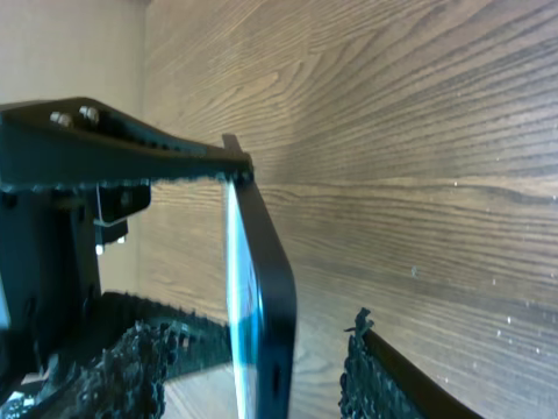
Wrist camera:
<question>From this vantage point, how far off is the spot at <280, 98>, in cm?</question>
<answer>It's about 41 cm away.</answer>
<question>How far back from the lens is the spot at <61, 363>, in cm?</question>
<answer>Approximately 14 cm.</answer>
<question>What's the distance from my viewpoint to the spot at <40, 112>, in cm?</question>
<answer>Approximately 11 cm.</answer>
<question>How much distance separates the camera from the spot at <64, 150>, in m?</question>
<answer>Roughly 0.10 m.</answer>
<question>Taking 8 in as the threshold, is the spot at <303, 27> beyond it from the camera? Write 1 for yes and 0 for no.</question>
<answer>1</answer>
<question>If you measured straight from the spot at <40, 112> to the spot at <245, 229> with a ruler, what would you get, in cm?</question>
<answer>It's about 7 cm.</answer>
